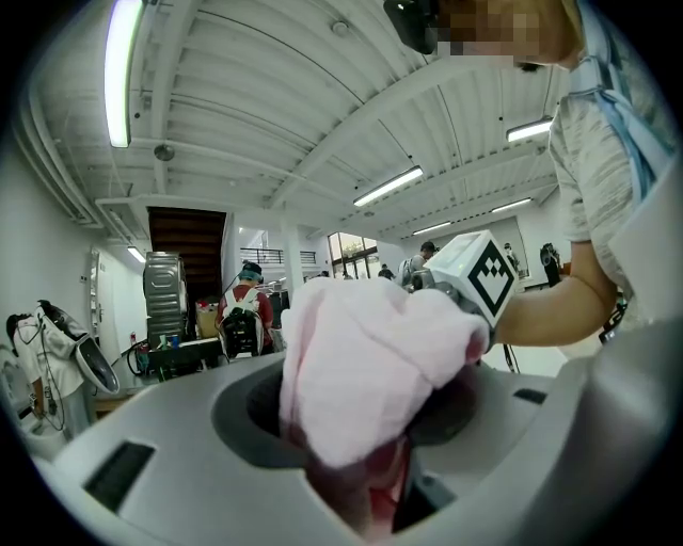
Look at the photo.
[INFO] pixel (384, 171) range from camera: 2.27m
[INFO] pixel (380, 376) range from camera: 0.07m
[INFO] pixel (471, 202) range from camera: 3.46m
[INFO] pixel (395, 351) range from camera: 0.08m
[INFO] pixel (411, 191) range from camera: 2.81m
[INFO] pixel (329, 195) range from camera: 2.80m
